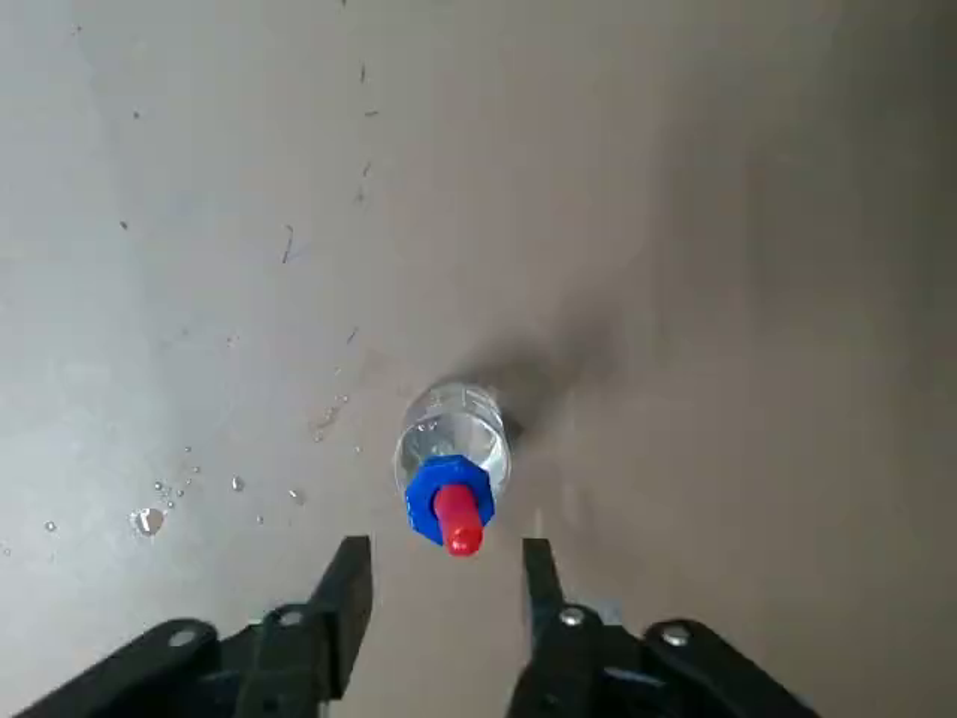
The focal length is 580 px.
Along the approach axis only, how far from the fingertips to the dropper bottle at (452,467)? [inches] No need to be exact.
The dropper bottle at (452,467): 3 inches.
